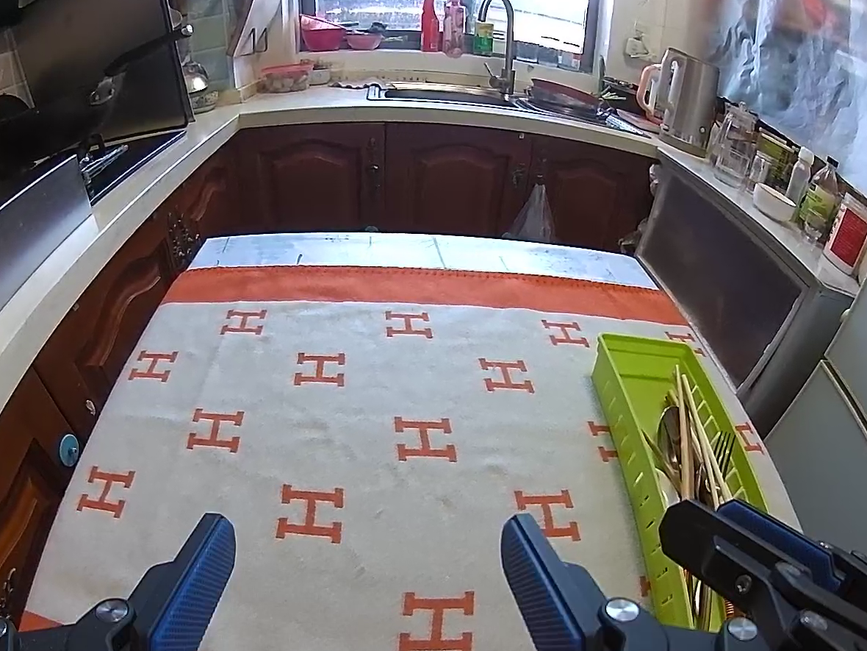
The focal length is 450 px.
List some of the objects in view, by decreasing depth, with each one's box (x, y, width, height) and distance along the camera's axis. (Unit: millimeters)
- electric kettle: [638, 48, 82, 109], 807 mm
- green plastic basket: [592, 334, 174, 296], 413 mm
- metal spoon: [658, 405, 23, 68], 332 mm
- metal fork: [713, 430, 24, 50], 310 mm

